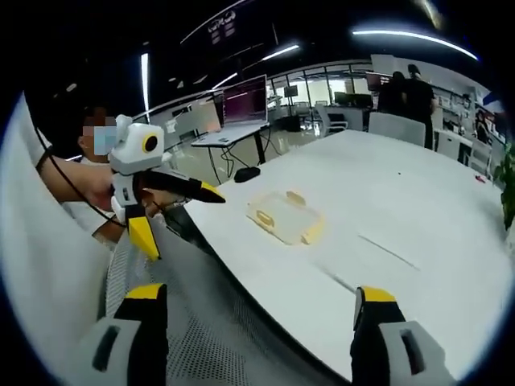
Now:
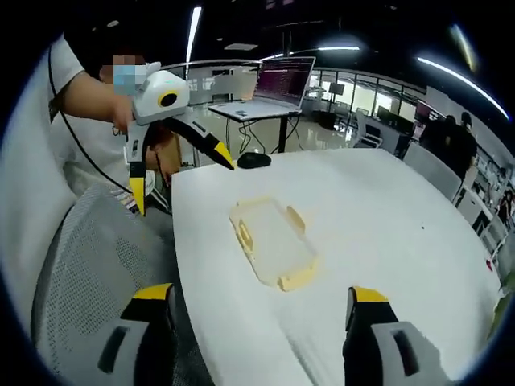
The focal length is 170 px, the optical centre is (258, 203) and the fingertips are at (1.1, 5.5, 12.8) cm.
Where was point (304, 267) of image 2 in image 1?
[313, 223]
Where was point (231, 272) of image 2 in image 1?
[263, 246]
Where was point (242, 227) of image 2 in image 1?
[261, 214]
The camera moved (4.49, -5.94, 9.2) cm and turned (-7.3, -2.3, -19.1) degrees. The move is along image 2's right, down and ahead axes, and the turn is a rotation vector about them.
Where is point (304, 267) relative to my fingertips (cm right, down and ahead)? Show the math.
Same point in image 1: (313, 223)
Lens distortion: small
Corrected for the turn = (313, 223) rotated by (7.3, 2.3, 19.1) degrees = (314, 220)
Disparity in y = 220 - 267 = -47 px
Pixels from centre = 220 - 203 = 17 px
Depth = (focal length * move down - pixels from centre * move ahead) / disparity = (170 * (-5.94) - 17 * 9.2) / (-47) = (-1009.8 - 156.4) / (-47) = -1166.2 / (-47) = 24.8 cm
Right of the camera ~ 7.3 cm
Down from the camera ~ 10.0 cm
Offset = (right, down, depth) - fingertips = (7.3, 10.0, 24.8) - (1.1, 5.5, 12.8) = (6.2, 4.5, 12.0) cm
Would the fingertips close on that exact spot? no
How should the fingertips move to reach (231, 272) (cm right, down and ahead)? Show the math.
Same point in image 1: (263, 246)
Lens distortion: small
Corrected for the turn = (263, 246) rotated by (7.3, 2.3, 19.1) degrees = (259, 224)
Disparity in y = 224 - 272 = -48 px
Pixels from centre = 224 - 203 = 21 px
Depth = (focal length * move down - pixels from centre * move ahead) / disparity = (170 * (-5.94) - 21 * 9.2) / (-48) = (-1009.8 - 193.2) / (-48) = -1203 / (-48) = 25.1 cm
Right of the camera ~ -4.2 cm
Down from the camera ~ 10.8 cm
Offset = (right, down, depth) - fingertips = (-4.2, 10.8, 25.1) - (1.1, 5.5, 12.8) = (-5.3, 5.3, 12.3) cm
Would the fingertips close on that exact spot? no
